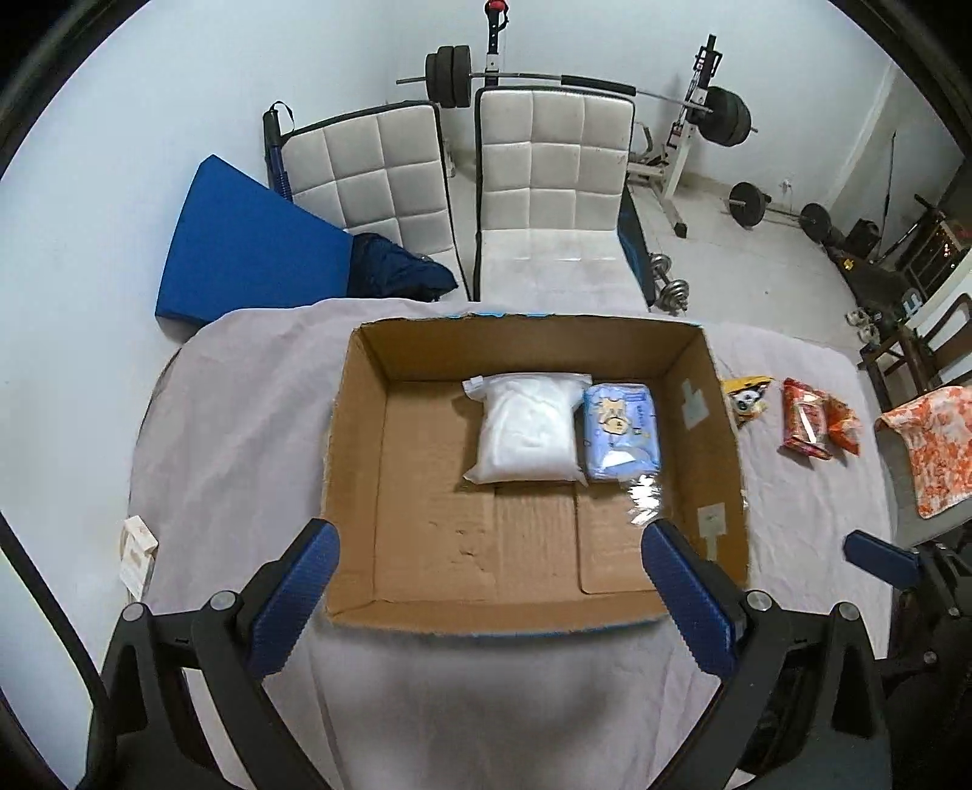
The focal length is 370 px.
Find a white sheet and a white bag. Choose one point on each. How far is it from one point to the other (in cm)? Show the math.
White sheet: at (406, 711), depth ≈ 26.3 cm
White bag: at (528, 440), depth ≈ 32.5 cm
Gap across the image ≈ 28.4 cm
Depth gap = 32.5 - 26.3 = 6.2 cm
Distance = √(gap across the image² + depth gap²) = √(28.4² + 6.2²) = 29.1 cm
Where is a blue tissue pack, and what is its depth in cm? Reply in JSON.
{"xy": [619, 412], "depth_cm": 35.2}
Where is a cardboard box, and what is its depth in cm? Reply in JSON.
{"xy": [440, 552], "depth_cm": 33.3}
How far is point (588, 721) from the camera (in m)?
0.257
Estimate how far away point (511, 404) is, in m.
0.337
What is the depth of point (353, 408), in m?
0.311
